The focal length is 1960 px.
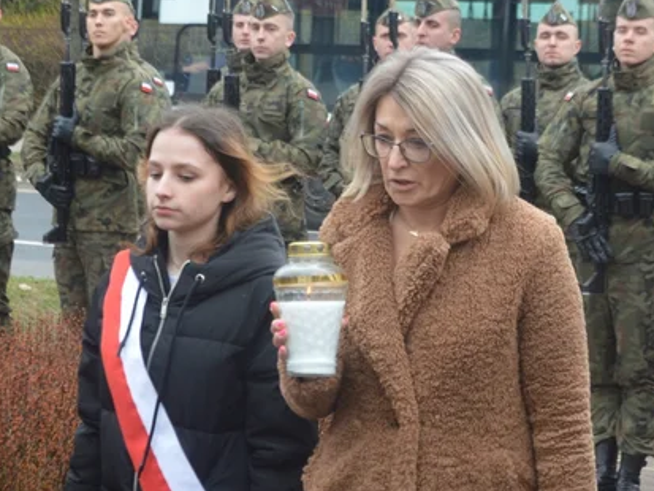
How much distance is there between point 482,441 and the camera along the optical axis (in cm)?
373

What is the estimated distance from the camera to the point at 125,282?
4.25 m

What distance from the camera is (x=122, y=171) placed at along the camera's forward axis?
34.4 feet

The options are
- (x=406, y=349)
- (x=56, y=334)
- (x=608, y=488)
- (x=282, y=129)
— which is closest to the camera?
(x=406, y=349)

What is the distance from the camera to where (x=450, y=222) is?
3759 millimetres

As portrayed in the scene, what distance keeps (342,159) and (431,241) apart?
35cm

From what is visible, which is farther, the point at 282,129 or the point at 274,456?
the point at 282,129

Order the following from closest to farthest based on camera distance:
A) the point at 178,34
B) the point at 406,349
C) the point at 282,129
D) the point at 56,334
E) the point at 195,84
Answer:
the point at 406,349 < the point at 56,334 < the point at 282,129 < the point at 195,84 < the point at 178,34

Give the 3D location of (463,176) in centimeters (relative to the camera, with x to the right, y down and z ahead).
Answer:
(26, -13, 374)

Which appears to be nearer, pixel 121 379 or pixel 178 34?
pixel 121 379

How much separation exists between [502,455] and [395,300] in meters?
0.36

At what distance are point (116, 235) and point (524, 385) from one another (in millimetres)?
6917

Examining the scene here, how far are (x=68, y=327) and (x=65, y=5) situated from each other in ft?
14.5

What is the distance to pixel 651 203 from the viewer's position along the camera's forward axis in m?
9.20

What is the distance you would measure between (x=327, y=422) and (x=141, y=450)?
43cm

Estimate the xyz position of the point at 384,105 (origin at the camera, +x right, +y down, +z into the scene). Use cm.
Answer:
(11, -27, 376)

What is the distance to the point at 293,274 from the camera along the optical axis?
3565 millimetres

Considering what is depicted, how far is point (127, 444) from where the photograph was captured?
13.3 ft

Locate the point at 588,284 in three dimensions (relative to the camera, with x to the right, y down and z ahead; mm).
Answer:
(1244, 185, 9279)

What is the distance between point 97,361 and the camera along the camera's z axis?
4.21 metres

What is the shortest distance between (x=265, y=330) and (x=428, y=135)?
627mm

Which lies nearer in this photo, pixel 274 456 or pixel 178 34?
pixel 274 456

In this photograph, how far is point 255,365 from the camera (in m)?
4.04
